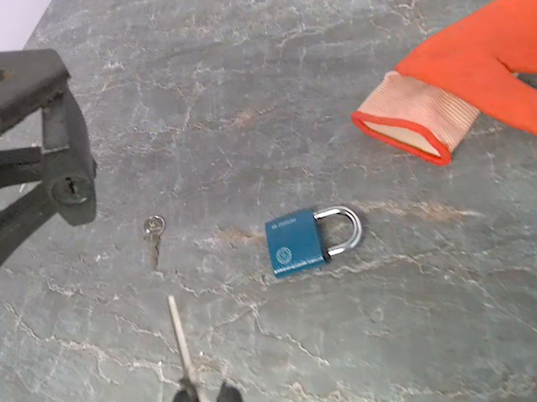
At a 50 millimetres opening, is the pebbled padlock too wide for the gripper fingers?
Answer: no
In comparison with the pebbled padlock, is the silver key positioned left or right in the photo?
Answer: left
